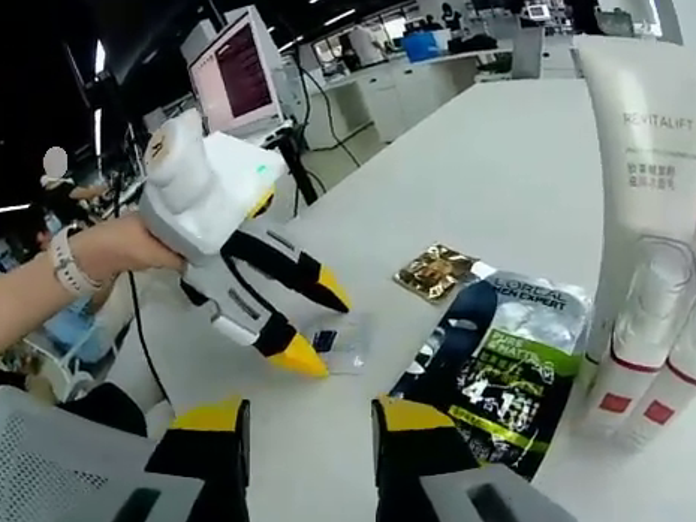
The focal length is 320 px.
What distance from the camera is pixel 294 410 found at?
22.1cm

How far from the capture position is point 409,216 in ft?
1.27

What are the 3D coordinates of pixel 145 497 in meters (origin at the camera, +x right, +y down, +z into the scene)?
(-0.043, 0.054, 0.045)

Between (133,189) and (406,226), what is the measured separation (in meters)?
1.14

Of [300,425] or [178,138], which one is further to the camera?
[300,425]

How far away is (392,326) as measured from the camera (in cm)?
25.7

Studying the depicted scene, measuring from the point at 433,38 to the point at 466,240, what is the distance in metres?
2.68

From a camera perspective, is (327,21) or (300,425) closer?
(300,425)

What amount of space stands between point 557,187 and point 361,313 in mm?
279

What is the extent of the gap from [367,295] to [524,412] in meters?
0.18

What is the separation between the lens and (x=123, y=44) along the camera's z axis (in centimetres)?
49.7

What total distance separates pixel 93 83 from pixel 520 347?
1621mm

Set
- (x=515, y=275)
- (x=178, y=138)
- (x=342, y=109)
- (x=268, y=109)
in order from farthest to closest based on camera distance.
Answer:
(x=342, y=109) > (x=268, y=109) > (x=515, y=275) > (x=178, y=138)

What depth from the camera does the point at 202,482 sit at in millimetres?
57

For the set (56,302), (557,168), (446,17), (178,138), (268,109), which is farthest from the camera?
(446,17)

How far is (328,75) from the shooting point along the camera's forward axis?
346.2cm

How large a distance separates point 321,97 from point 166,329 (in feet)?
11.23

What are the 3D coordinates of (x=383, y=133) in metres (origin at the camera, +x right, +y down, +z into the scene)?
(0.368, -1.227, 2.884)

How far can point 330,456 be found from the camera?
18.1cm

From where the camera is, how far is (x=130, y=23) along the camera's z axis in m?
0.44

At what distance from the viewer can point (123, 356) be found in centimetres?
67.0

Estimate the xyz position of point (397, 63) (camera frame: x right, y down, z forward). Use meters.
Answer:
(0.519, -1.869, 2.571)

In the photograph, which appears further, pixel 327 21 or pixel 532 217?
pixel 327 21
